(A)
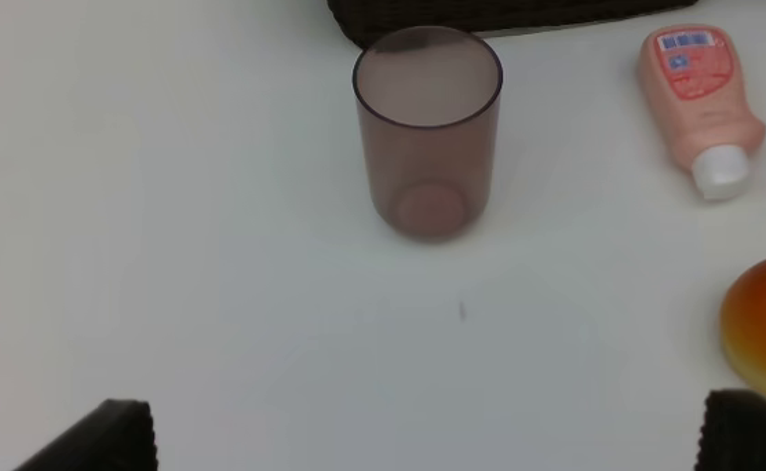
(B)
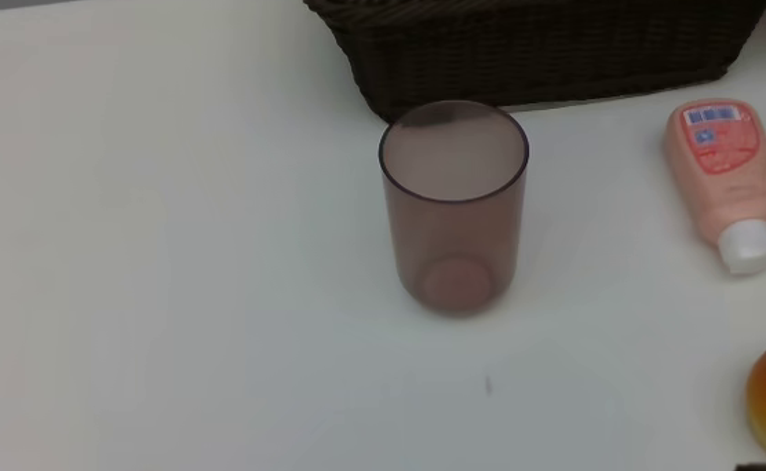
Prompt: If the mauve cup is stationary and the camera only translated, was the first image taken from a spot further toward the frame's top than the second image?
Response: no

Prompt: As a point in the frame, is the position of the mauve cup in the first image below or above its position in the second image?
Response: above

